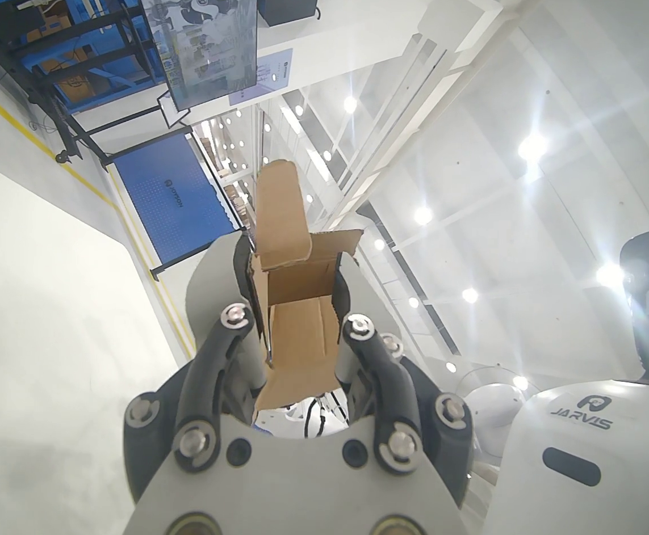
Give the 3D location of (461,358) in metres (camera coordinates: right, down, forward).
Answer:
(2.730, 1.817, 5.602)

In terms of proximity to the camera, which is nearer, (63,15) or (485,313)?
(63,15)

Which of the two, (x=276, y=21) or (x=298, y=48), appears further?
(x=298, y=48)

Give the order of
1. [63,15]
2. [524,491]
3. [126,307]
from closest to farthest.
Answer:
[524,491] < [126,307] < [63,15]

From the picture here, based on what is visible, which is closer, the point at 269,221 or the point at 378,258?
the point at 269,221

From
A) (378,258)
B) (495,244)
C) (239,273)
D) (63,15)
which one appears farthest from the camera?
(378,258)

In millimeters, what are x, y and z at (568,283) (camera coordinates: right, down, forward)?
(3245, 219, 3725)

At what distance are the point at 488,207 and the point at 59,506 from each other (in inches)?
193.39

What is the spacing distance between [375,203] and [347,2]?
11.582ft

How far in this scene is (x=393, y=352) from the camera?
0.09 meters

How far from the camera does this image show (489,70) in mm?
3477

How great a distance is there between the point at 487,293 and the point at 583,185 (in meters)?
2.07

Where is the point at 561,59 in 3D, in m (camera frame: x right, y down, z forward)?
(2.659, -2.319, 2.919)

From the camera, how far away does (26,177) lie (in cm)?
132.0

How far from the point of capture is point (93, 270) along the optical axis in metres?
0.44

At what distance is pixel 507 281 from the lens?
171.58 inches

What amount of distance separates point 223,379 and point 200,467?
2.2 centimetres

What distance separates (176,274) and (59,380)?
3.12 m

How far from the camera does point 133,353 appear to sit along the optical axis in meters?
0.45

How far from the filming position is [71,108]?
2181 mm

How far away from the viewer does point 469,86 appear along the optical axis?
3731 millimetres

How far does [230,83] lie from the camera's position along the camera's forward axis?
7.851ft

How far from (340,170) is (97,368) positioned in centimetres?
595.5
